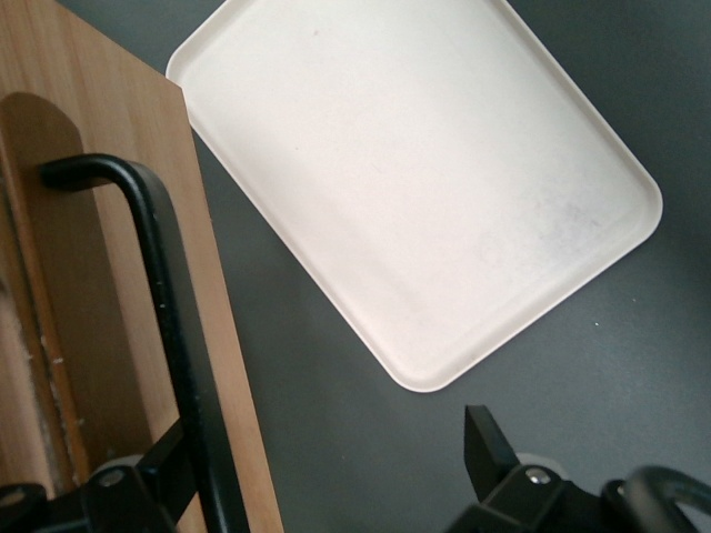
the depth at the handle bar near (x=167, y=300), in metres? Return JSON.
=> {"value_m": 0.115}
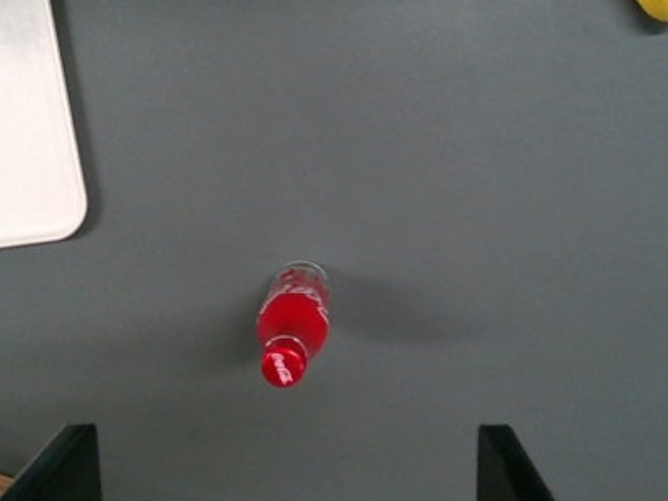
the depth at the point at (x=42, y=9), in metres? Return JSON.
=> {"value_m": 0.535}
